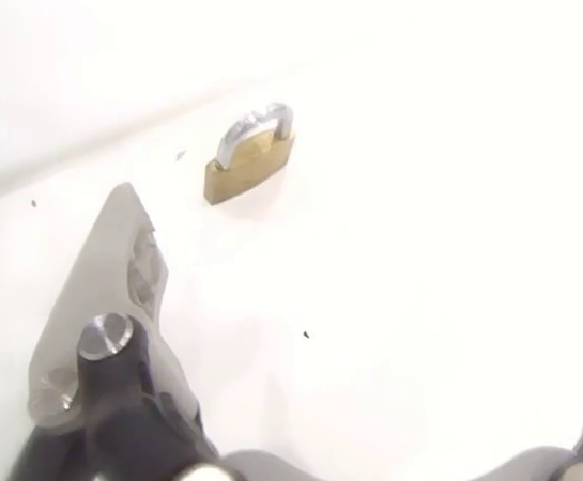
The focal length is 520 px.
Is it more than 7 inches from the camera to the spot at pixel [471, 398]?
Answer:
yes
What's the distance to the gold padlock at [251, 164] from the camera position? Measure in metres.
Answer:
~0.257 metres
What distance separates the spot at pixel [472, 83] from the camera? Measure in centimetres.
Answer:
~31.8 centimetres
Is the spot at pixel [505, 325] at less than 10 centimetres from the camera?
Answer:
no
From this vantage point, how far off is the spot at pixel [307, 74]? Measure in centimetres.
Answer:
~30.1 centimetres
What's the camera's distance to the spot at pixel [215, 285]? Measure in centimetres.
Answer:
~26.0 centimetres
